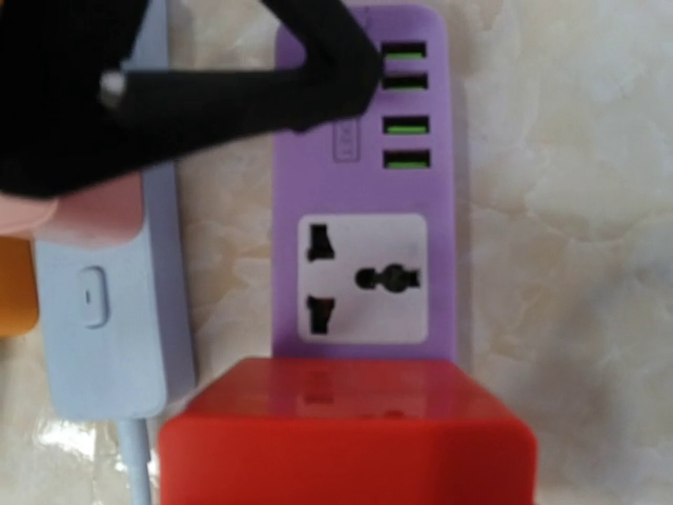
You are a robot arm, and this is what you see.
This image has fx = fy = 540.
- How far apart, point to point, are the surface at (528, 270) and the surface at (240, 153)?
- 10.4cm
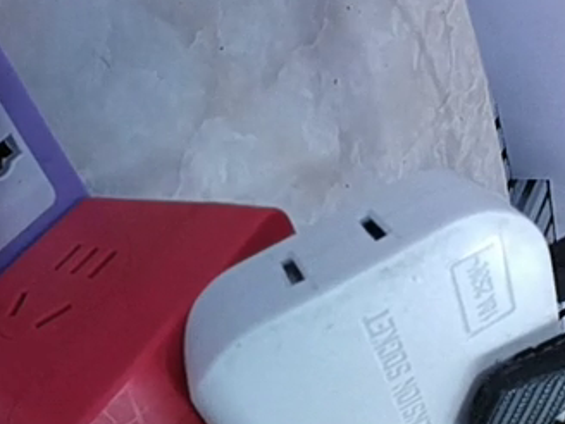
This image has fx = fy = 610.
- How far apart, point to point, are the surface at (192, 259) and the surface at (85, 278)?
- 2.3cm
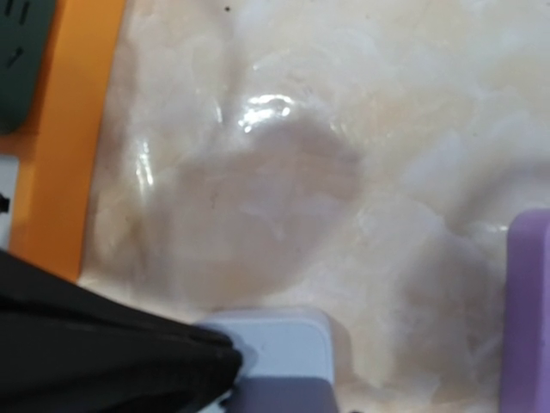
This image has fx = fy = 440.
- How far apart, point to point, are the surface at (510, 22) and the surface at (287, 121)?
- 8.5cm
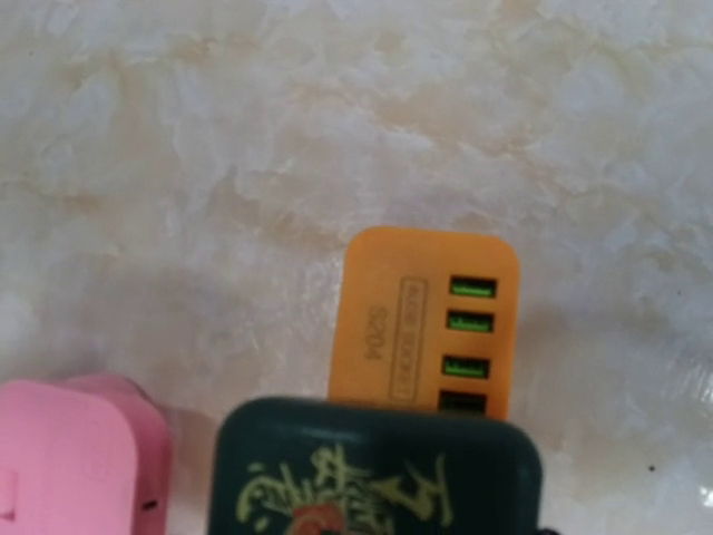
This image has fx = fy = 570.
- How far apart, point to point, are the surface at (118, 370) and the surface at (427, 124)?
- 13.9cm
